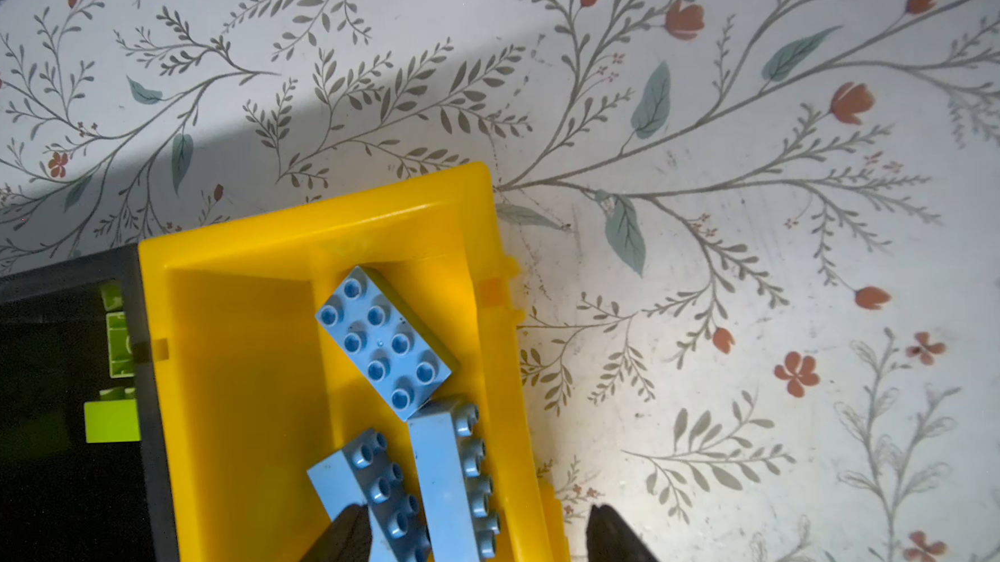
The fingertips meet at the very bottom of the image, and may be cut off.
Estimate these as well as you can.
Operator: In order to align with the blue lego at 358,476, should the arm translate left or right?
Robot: Left.
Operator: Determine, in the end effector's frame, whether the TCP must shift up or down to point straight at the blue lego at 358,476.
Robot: Down.
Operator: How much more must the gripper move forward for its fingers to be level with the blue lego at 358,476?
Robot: 5.3 centimeters.
